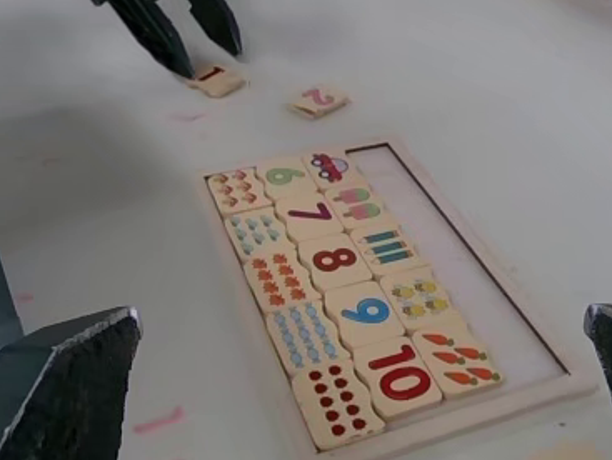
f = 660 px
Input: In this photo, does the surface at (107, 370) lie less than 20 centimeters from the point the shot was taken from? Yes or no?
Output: Yes
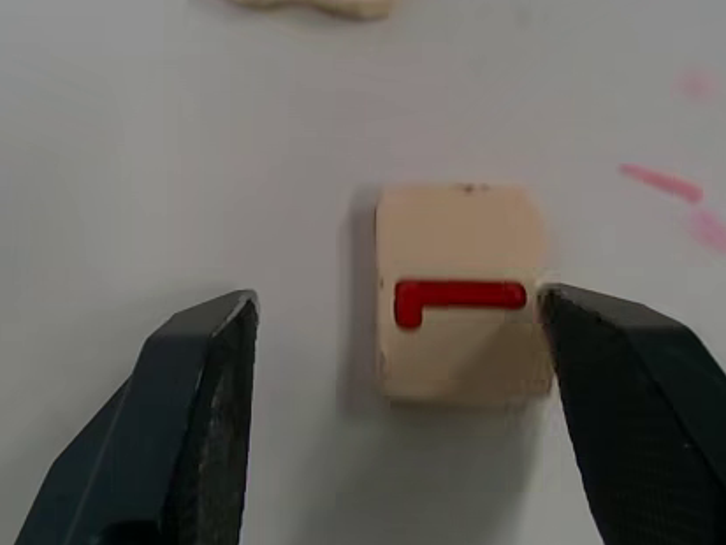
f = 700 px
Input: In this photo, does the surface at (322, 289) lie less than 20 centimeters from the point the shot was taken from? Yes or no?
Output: Yes
